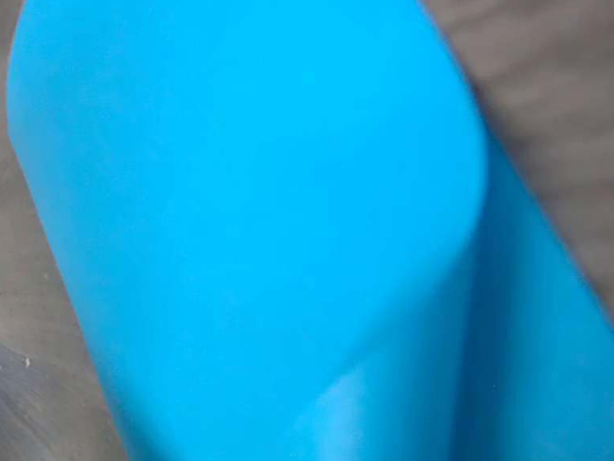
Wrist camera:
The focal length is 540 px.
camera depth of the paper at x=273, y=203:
0.065 metres
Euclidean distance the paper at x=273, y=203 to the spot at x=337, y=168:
0.011 metres
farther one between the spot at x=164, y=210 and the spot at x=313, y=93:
the spot at x=164, y=210
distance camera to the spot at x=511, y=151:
0.044 metres
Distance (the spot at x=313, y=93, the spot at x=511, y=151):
0.022 metres
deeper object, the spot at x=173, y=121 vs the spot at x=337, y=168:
the spot at x=173, y=121
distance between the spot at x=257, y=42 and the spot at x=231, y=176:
0.015 metres
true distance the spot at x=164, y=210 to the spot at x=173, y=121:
0.014 metres
